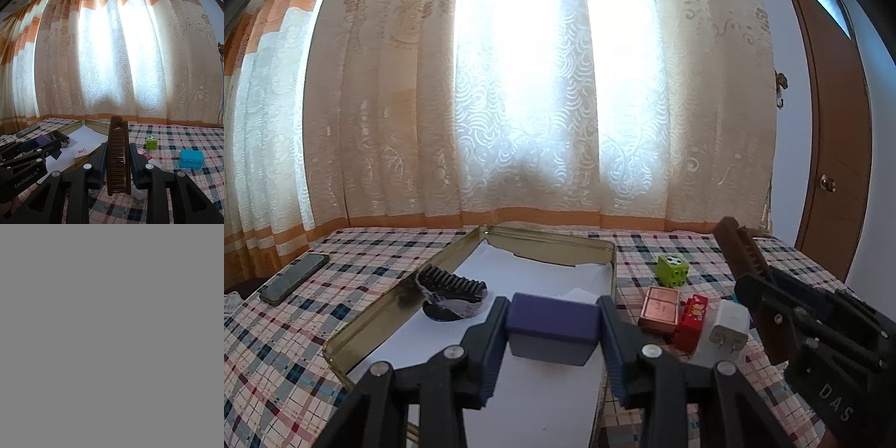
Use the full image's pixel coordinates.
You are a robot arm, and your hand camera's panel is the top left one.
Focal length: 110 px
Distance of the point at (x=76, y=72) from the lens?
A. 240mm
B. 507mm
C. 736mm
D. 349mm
B
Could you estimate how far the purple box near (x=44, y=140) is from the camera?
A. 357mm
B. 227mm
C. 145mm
C
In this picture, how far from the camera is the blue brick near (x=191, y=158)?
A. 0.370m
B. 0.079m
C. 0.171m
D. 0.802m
C
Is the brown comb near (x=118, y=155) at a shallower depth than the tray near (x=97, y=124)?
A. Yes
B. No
A
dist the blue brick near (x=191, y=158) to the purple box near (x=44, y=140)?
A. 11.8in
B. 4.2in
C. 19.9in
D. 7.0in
A
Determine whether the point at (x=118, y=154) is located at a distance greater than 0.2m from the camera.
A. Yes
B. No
B
